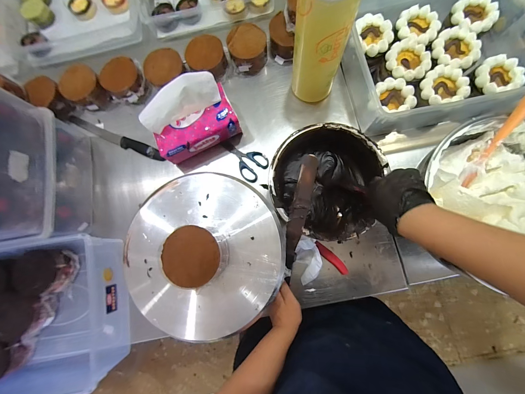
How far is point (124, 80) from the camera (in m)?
0.584
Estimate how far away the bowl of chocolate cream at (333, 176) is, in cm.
51.5
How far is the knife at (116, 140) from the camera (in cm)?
61.7
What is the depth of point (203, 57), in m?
0.574
